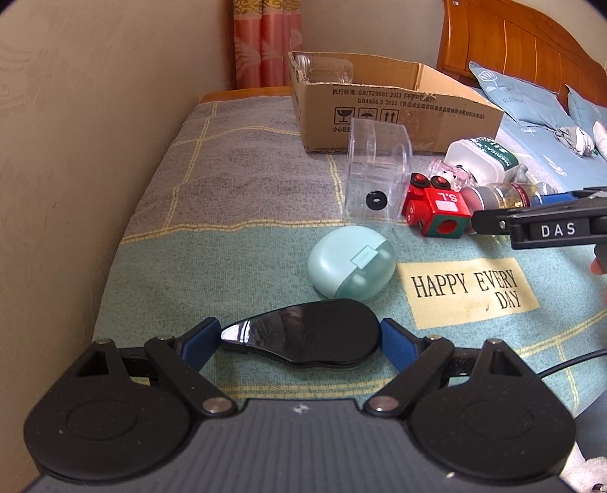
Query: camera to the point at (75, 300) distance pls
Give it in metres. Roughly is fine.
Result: The point at (75, 300) sits about 0.15 metres away.
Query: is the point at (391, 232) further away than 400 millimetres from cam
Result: No
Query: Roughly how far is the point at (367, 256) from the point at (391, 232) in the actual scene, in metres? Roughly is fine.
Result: Around 0.06 metres.
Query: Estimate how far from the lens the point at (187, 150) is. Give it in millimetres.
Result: It's 289 millimetres away.
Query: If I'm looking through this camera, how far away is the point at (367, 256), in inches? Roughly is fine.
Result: It's about 7 inches away.
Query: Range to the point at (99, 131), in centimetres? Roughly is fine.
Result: Looks like 18 centimetres.
